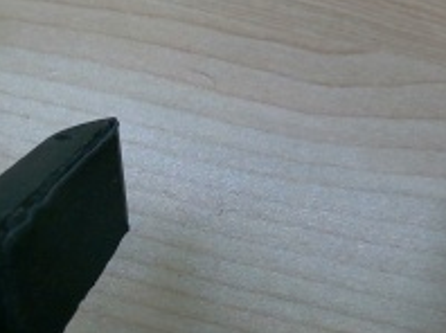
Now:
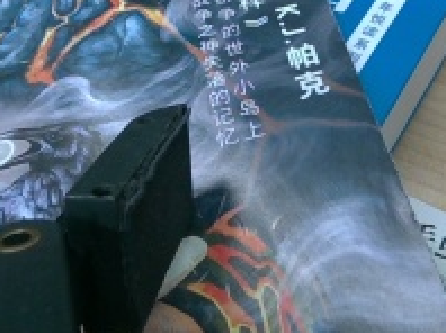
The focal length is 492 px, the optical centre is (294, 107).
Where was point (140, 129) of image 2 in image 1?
on the gripper
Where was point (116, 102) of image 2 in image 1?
out of view
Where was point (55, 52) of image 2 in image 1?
out of view
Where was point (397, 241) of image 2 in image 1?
out of view
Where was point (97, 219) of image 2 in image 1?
on the gripper
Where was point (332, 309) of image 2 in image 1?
out of view
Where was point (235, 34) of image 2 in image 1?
out of view
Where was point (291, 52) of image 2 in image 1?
out of view
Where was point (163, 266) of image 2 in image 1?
on the gripper
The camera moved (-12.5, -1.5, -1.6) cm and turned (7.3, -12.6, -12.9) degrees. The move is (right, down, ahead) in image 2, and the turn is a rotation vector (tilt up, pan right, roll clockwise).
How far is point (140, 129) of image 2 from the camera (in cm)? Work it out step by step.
Same point in image 1: it moves with the camera, so can't triangulate
Depth by eye ≈ 8.1 cm
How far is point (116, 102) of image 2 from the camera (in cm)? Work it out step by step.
Same point in image 1: out of view, so can't triangulate
Depth by eye ≈ 12.1 cm
